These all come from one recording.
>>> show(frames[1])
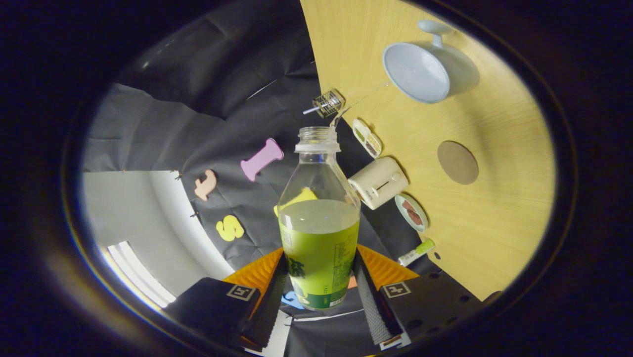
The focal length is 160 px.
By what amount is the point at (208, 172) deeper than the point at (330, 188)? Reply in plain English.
0.826m, approximately.
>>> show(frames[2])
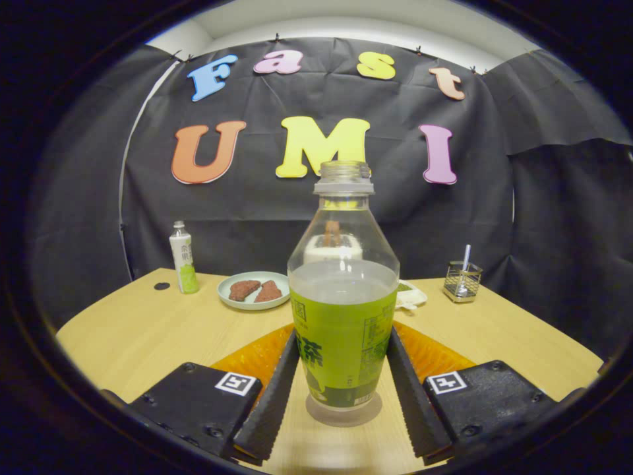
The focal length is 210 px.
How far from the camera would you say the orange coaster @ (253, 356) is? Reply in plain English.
0.096m or so.
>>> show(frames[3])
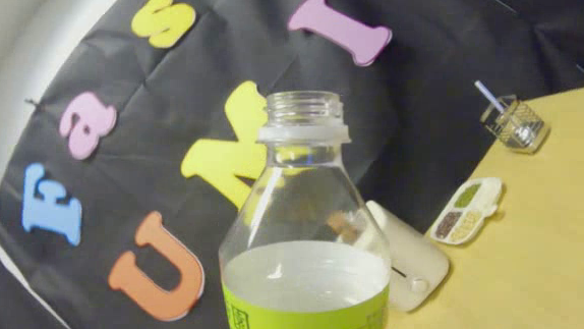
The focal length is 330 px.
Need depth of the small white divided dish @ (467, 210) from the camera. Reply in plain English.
Looks like 0.592m.
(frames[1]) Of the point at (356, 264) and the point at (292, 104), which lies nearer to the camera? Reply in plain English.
Should be the point at (356, 264).
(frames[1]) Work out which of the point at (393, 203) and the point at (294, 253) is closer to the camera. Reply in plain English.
The point at (294, 253) sits closer.
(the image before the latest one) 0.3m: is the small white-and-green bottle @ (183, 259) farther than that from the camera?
Yes
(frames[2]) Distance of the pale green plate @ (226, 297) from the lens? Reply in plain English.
0.486m or so.
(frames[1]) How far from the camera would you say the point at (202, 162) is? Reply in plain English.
The camera is 0.929m from the point at (202, 162).
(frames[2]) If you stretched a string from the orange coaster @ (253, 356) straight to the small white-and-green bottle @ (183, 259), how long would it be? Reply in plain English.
Roughly 0.482m.
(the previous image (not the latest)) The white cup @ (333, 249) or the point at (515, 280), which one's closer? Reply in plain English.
The white cup @ (333, 249) is in front.
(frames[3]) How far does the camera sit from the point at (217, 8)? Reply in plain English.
I'd say 0.887m.
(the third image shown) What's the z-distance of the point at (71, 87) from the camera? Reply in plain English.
0.932m, roughly.
